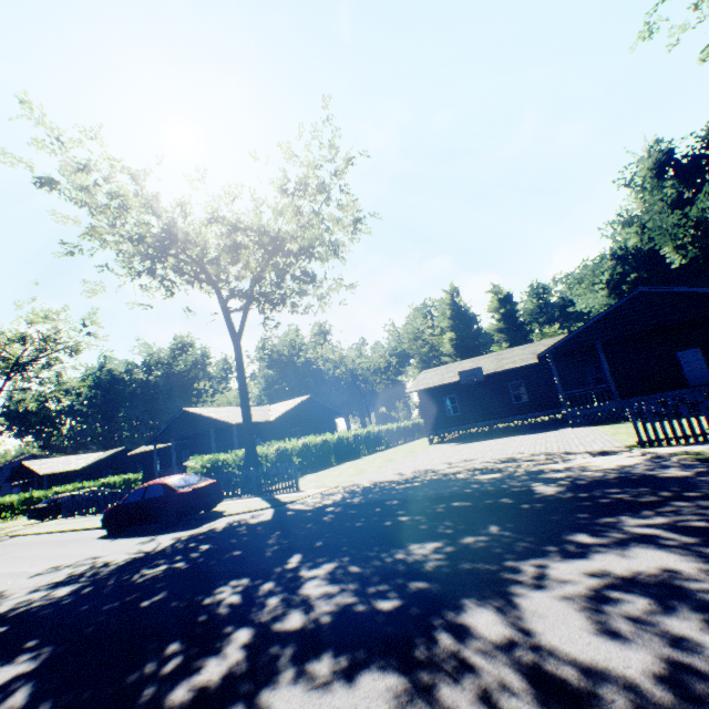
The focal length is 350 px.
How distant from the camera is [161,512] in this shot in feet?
40.8

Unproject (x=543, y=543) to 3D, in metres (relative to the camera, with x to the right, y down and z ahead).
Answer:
(2.59, 2.59, 4.86)

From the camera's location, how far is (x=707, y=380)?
21453 mm

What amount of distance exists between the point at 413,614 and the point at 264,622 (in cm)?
179

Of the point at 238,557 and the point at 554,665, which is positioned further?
the point at 238,557

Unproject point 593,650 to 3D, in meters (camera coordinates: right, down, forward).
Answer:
(1.82, 2.26, 2.70)

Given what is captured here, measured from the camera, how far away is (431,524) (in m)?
6.73

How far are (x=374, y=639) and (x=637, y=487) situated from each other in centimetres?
592

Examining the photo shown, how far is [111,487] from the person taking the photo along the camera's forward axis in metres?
46.4

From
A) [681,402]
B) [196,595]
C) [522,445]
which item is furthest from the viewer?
[522,445]

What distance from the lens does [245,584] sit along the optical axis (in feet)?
18.0

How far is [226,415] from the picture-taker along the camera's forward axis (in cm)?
2933

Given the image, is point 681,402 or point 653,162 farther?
point 653,162

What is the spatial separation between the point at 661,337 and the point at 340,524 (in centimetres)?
2523

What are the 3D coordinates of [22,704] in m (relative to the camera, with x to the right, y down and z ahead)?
(-3.23, 3.40, 3.45)

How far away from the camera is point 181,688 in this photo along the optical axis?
321 cm

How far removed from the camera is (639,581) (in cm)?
351

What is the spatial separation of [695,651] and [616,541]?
2204 millimetres

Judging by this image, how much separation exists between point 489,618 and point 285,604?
2.54 meters

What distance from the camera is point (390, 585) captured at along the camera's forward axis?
4.48 meters

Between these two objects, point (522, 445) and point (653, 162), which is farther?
point (653, 162)

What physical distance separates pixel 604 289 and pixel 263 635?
45595mm

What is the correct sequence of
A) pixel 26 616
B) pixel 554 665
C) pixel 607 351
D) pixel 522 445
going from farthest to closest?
pixel 607 351
pixel 522 445
pixel 26 616
pixel 554 665
